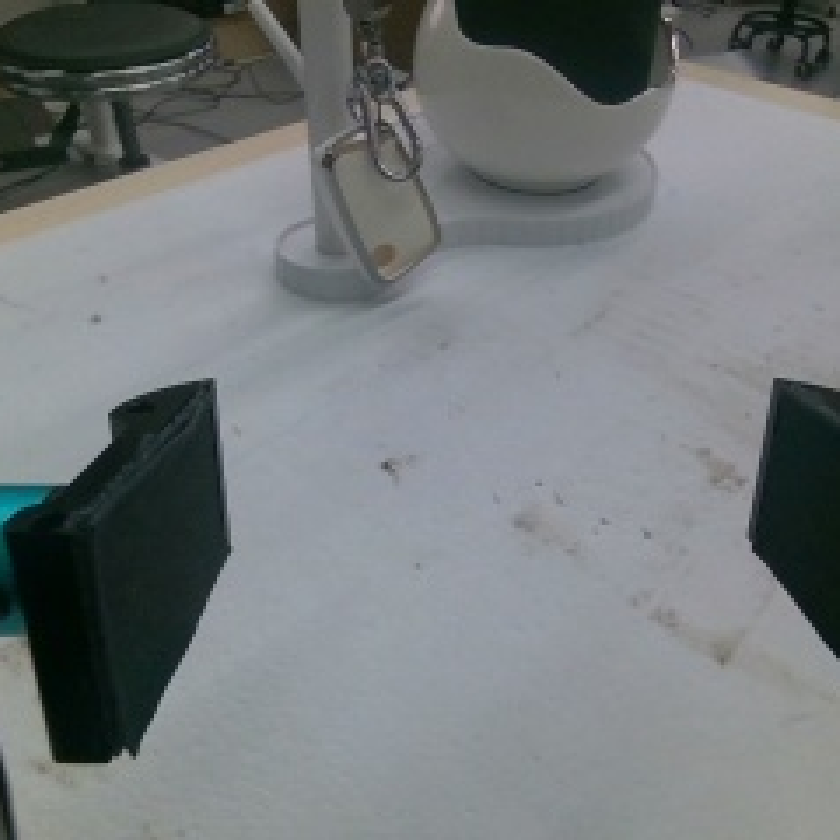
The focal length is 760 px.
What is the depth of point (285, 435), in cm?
27.5
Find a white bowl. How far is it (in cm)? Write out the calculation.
Pixel: (540, 138)
Edge pixels: (416, 75), (641, 142)
Span in pixels = sqrt((641 - 416)**2 + (142 - 75)**2) = 235 px
Physical span ~ 11.7 cm
Depth = focal length * physical span / span in pixels = 760 * 11.7 / 235 = 37.8 cm
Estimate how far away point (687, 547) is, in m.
0.241
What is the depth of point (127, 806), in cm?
17.6
